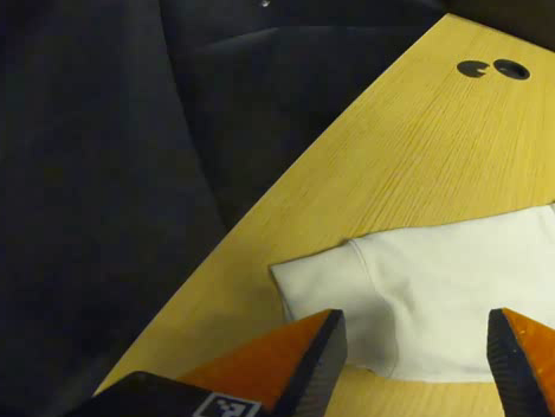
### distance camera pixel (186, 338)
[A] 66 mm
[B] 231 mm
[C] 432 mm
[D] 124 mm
B

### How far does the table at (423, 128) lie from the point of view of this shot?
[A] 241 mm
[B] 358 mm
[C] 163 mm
B

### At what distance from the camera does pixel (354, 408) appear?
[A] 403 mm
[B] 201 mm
B

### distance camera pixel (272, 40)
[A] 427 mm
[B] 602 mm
B

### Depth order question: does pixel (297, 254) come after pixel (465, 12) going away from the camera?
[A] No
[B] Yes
A

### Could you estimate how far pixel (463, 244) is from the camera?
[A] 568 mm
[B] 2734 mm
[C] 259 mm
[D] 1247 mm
C

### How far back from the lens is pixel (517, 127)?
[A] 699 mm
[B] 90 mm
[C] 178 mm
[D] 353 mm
D

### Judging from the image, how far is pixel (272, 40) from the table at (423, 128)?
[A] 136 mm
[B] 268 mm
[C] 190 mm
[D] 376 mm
D

